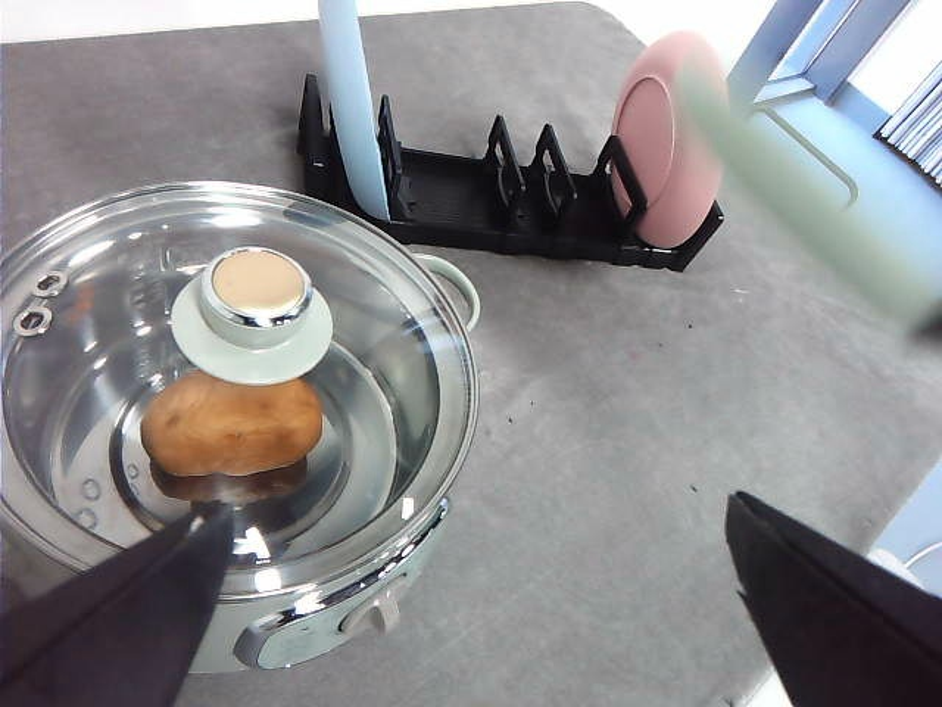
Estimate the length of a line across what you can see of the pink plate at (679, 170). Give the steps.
True size ~ 19.4 cm
Edges: (660, 246), (675, 33)
Size in pixels = sqrt((675 - 660)**2 + (246 - 33)**2) = 214 px
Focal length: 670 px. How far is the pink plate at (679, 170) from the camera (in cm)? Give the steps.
Distance = focal length * true size / size in pixels = 670 * 19.4 / 214 = 60.7 cm
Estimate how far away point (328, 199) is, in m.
0.60
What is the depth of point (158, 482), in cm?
38.9
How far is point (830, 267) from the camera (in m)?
0.84
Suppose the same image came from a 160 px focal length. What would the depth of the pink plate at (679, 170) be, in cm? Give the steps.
Distance = focal length * true size / size in pixels = 160 * 19.4 / 214 = 14.5 cm
